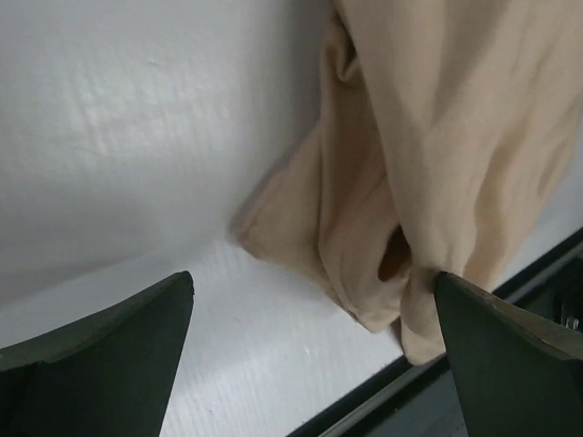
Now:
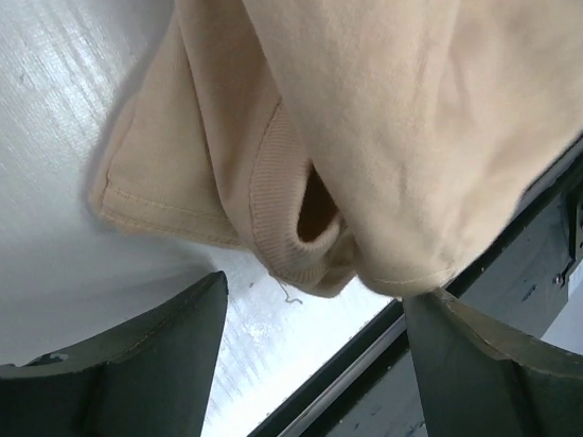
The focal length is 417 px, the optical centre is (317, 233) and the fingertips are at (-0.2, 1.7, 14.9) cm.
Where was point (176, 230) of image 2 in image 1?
[288, 264]
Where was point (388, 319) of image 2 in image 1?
[395, 373]
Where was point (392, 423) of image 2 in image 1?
out of view
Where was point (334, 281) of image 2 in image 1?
[382, 318]
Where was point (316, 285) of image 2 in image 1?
[370, 317]
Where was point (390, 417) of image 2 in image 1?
out of view
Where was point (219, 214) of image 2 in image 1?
[312, 258]
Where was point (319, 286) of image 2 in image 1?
[372, 319]
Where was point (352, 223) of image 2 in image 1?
[417, 268]
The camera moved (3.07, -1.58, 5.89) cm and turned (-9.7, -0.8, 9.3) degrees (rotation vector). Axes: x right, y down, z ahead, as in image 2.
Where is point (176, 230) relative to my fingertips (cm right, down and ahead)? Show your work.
Match in image 1: (288, 264)
Lens distortion: small
Without the rotation = (288, 264) rotated by (9.7, 0.8, -9.3) degrees = (293, 197)
Shift in x = 293 - 176 = 117 px
Pixels from centre = 293 - 317 = -24 px
Depth = (focal length · move right - pixels from centre · move ahead) / shift = (417 · 3.07 - (-24) · 5.89) / 117 = (1280.19 - (-141.36)) / 117 = 1421.55 / 117 = 12.2 cm
Right of the camera = (x - centre x) · depth / focal length = (176 - 317) · 12.2 / 417 = -4.1 cm
Down from the camera = (y - centre y) · depth / focal length = (230 - 233) · 12.2 / 417 = -0.1 cm
Offset = (right, down, depth) - fingertips = (-4.1, -0.1, 12.2) - (-0.2, 1.7, 14.9) = (-3.9, -1.8, -2.7) cm
Between the fingers? no
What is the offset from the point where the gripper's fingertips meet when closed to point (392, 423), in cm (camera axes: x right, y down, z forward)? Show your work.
Match in image 1: out of view, so can't triangulate
Depth by eye ≈ 24.7 cm
Right of the camera = (x - centre x) · depth / focal length = (392 - 317) · 24.7 / 417 = 4.4 cm
Down from the camera = (y - centre y) · depth / focal length = (423 - 233) · 24.7 / 417 = 11.3 cm
Offset = (right, down, depth) - fingertips = (4.4, 11.3, 24.7) - (-0.2, 1.7, 14.9) = (4.6, 9.6, 9.8) cm
Between the fingers? no
